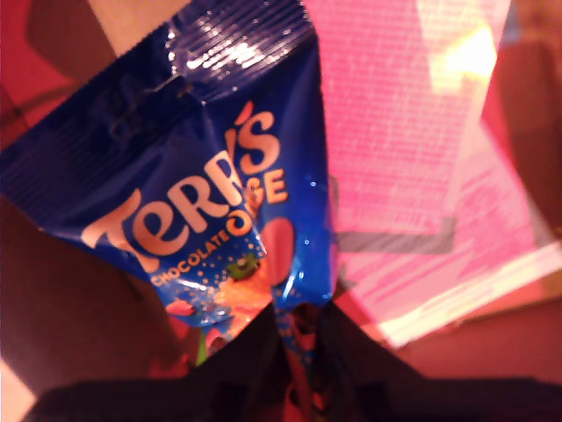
Am I right that the point at <450, 363> is closer to the camera than the point at <190, 313>, or not?
Answer:
No.
I want the one farther from the camera, the point at <349, 48> or the point at <67, 280>.
Answer:
The point at <67, 280>, by depth.
What's the distance to the point at <453, 88> from the camera position in cm?
Answer:
The depth is 14.1 centimeters.
Checking: how far is the point at <50, 293> from my camera right now in cm?
Answer:
Around 15.3 centimeters.
Based on this photo, what's the distance between the point at <450, 363> and the point at <190, 313> in cm?
Answer:
About 10.5 centimeters, straight-line.
how far is the point at <453, 88> from the point at <50, 293> in real life
Report lengths in cm.
Answer:
About 16.7 centimeters, straight-line.
